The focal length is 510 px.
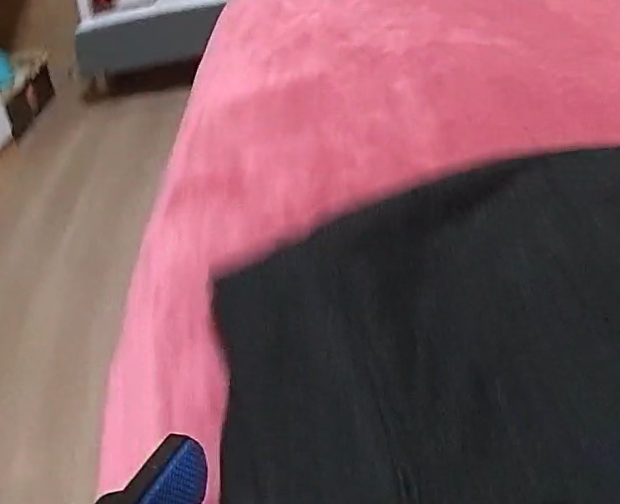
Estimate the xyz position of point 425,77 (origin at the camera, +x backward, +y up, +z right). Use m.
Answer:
(-0.371, 0.136, 0.085)

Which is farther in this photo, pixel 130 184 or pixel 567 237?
pixel 130 184

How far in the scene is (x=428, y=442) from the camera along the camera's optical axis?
0.155 metres

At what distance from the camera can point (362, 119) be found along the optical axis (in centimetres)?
33.3

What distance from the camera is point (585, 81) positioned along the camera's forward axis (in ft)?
1.182

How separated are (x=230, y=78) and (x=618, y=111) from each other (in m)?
0.313

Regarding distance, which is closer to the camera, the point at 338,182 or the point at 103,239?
the point at 338,182

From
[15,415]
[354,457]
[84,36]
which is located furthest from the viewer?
[84,36]

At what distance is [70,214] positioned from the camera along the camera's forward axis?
116.6 centimetres

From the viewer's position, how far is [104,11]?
1.439m

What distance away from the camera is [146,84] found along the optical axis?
1634mm

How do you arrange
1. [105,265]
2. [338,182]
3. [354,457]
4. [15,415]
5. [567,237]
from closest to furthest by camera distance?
[354,457] → [567,237] → [338,182] → [15,415] → [105,265]

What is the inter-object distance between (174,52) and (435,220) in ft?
4.796

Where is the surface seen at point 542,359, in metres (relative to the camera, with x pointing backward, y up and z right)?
(-0.172, -0.040, 0.085)

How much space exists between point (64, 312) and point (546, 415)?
976 millimetres

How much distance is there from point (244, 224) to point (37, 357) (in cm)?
79.4

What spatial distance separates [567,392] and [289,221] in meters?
0.163

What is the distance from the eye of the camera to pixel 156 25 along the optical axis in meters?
1.405

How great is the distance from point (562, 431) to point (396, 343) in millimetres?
68

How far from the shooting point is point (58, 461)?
2.325ft

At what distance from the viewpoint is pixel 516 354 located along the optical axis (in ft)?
0.575

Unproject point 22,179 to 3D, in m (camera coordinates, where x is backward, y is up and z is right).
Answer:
(-1.315, 0.215, -0.849)

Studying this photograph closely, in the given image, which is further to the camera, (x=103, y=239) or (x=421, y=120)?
(x=103, y=239)
